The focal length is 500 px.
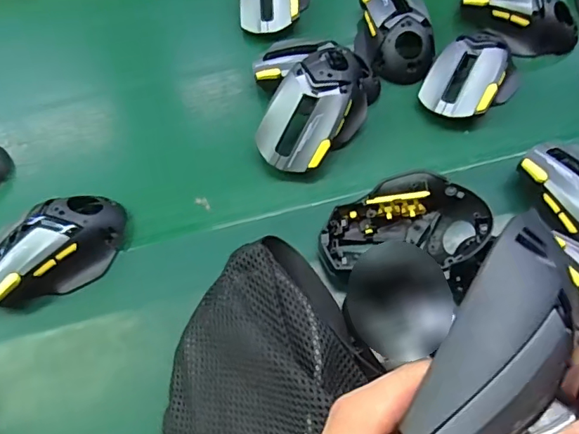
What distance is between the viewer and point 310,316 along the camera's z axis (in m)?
0.33

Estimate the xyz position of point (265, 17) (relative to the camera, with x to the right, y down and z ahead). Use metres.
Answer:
(-0.024, -0.201, 0.506)

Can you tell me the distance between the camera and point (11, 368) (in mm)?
354

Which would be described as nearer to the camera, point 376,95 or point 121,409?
point 121,409

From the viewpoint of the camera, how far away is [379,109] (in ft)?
1.53

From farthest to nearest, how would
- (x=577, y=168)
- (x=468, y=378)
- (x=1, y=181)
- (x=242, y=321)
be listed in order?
(x=1, y=181) > (x=577, y=168) > (x=242, y=321) > (x=468, y=378)

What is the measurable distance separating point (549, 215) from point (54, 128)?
432mm

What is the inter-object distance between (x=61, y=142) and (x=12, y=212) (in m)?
0.08

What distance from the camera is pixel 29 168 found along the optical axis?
1.489ft

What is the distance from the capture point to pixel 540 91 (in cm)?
46.2

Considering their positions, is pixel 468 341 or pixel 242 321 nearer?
pixel 468 341

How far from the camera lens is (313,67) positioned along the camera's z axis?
415 millimetres

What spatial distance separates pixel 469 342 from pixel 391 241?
0.729ft

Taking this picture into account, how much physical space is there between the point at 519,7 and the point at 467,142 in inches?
5.76

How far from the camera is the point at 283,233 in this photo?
40.0 centimetres

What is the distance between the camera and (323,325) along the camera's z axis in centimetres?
32.7

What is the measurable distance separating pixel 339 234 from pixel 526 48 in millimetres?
283

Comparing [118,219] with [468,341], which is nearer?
[468,341]

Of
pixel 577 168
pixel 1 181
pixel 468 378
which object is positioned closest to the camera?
pixel 468 378

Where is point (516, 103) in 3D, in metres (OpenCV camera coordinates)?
(0.206, -0.103, 0.456)

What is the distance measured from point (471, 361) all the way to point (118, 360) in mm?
274

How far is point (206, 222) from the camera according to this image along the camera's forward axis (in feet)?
1.35

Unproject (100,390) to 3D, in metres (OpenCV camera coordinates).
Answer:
(-0.131, 0.120, 0.348)
